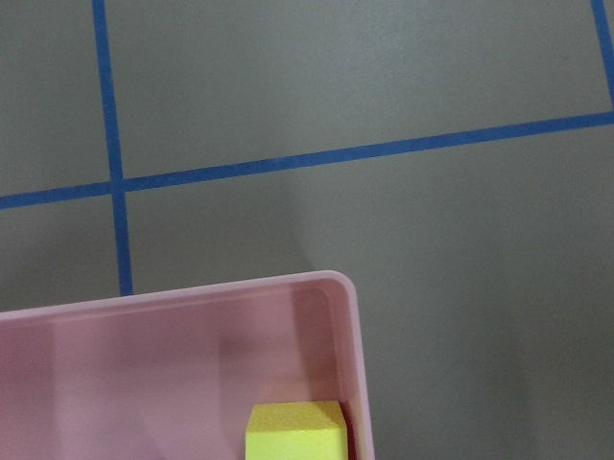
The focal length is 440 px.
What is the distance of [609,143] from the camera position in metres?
0.343

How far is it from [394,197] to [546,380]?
0.176 m

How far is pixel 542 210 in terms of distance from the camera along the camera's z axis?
0.339 metres

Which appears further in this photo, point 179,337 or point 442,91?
point 442,91

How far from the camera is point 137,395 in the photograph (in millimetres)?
323

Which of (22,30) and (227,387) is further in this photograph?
(22,30)

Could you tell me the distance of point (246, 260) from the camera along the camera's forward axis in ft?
1.104

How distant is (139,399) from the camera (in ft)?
1.059

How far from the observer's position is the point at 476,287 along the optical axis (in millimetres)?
334

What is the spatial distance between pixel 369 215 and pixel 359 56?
128 mm

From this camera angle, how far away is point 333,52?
35.2 centimetres

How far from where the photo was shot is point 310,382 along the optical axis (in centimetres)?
32.3

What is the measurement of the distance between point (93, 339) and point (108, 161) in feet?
0.446

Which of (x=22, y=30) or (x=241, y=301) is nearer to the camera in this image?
(x=241, y=301)

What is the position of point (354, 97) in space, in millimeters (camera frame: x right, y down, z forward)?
(37, -103, 348)

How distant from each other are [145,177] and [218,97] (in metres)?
0.085

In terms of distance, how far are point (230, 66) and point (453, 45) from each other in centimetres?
17.8

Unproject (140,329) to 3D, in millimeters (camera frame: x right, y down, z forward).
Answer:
(-123, 75, 328)

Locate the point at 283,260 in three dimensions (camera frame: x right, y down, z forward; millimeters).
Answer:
(-18, 24, 336)

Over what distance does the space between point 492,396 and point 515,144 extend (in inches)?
7.56

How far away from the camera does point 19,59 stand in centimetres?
35.3
